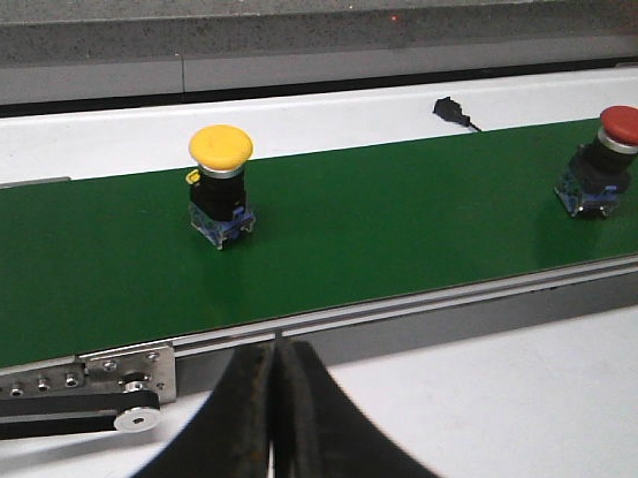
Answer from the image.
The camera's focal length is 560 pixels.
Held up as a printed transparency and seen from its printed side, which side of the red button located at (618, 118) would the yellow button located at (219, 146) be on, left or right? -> left
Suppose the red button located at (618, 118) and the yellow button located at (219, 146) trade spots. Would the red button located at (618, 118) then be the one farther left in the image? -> yes
